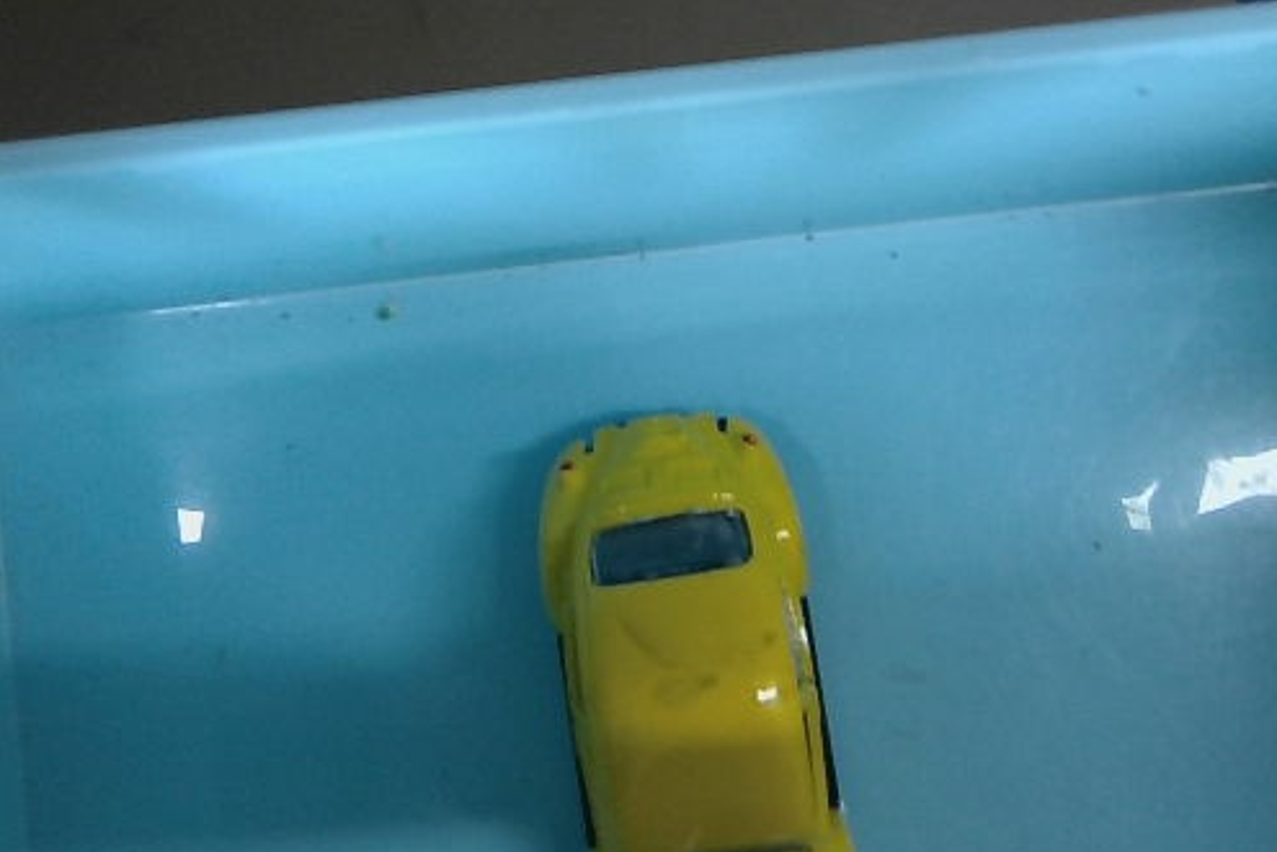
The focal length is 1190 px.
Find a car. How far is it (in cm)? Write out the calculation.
Pixel: (672, 551)
Edge pixels: (562, 680), (812, 640)
Size in pixels = sqrt((812 - 562)^2 + (680 - 640)^2) = 253 px
Physical size ≈ 4.2 cm
Distance = focal length * physical size / size in pixels = 1190 * 4.2 / 253 = 19.8 cm
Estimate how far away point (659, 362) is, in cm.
23.3
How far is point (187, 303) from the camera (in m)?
0.232
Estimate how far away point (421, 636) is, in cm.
22.9
